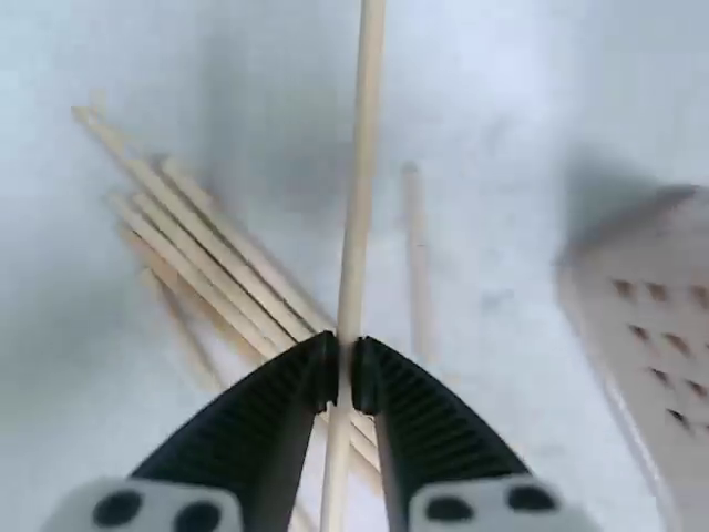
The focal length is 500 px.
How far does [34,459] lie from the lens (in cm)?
16.8

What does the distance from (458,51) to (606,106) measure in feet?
0.20

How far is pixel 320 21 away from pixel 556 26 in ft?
0.29

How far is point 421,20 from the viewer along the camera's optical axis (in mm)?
180

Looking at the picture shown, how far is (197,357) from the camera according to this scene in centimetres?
17.5

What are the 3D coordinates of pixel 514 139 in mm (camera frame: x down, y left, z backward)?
(-48, -56, -188)

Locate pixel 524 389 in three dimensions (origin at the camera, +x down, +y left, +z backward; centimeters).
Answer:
(4.8, -6.2, -19.5)

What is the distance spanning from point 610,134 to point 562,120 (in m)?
0.02

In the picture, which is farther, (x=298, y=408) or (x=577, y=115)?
(x=577, y=115)

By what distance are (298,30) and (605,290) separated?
141 mm

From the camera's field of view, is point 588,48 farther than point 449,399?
Yes

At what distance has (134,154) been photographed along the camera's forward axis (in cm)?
16.8

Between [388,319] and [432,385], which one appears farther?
[388,319]

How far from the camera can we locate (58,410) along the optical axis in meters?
0.17

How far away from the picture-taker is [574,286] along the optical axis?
0.19 m

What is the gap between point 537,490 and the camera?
7.9 cm

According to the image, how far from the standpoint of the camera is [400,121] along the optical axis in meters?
0.18

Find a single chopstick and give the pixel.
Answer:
(361, 165)
